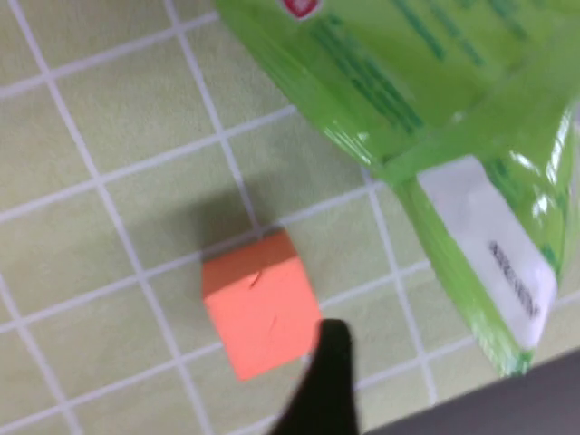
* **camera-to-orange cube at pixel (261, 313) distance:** 19 cm
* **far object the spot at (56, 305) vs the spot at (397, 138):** the spot at (56, 305)
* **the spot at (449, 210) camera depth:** 15 cm
